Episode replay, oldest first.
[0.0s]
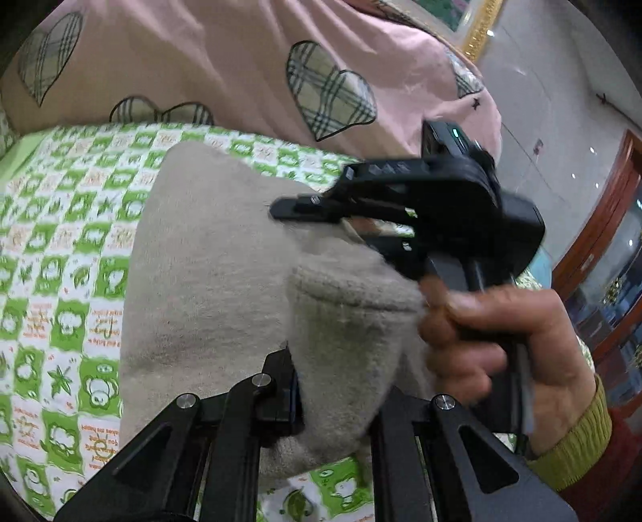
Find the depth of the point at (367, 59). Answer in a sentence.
I'd say 34.3 centimeters.
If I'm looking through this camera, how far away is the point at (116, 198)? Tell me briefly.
Somewhere near 20.4 centimeters.
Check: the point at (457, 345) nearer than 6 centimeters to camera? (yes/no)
no
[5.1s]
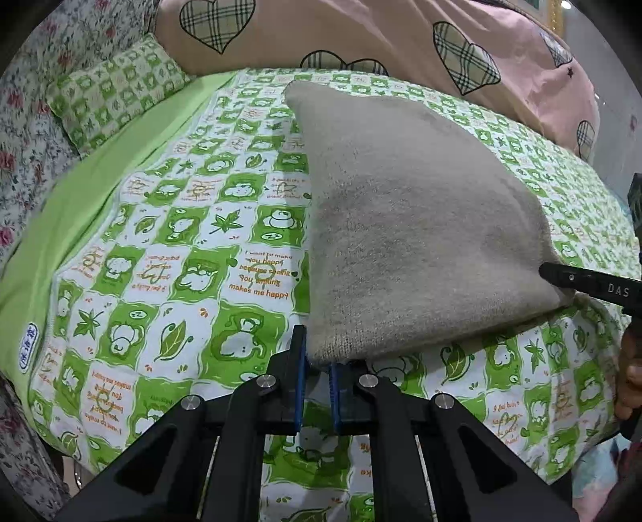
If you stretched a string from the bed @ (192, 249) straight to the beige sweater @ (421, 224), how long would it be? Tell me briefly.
Just about 15.3 centimeters.
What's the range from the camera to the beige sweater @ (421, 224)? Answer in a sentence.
It's 12.4 centimeters away.
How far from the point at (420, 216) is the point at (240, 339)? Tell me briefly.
Estimated: 11.8 centimeters.
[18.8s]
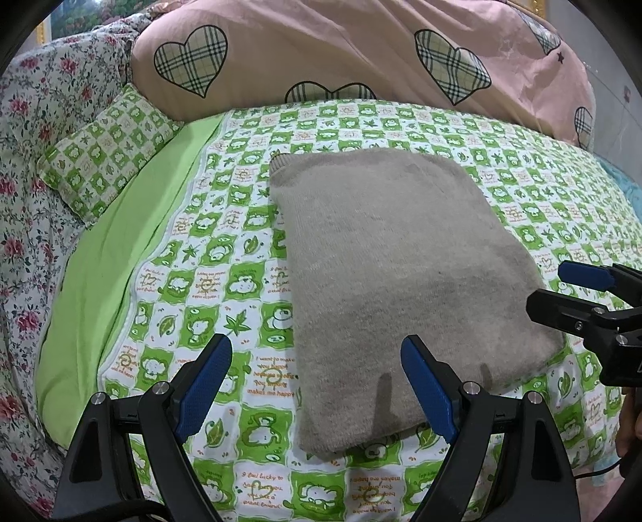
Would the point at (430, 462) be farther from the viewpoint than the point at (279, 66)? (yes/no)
no
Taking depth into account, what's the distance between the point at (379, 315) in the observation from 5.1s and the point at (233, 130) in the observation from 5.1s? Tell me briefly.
Around 31.6 centimeters.
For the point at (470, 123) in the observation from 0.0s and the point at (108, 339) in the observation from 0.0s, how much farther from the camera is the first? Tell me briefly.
38.2 centimeters more distance.
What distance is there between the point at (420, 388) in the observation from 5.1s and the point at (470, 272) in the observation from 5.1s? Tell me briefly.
About 6.8 centimeters.
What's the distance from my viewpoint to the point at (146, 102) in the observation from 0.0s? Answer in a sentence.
I'd estimate 26.8 centimeters.
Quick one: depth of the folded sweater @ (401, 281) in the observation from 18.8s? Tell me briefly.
About 16.8 centimeters.
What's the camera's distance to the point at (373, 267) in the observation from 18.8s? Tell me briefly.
17.6 centimeters or so.
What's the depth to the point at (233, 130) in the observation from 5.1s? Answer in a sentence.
It's about 29.0 centimeters away.
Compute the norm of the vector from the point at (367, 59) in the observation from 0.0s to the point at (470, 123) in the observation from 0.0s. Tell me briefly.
Somewhere around 38.8 centimeters.
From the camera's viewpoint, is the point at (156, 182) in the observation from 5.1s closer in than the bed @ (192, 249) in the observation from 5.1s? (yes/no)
no
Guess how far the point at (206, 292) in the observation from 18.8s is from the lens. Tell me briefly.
23.9 centimeters, roughly.
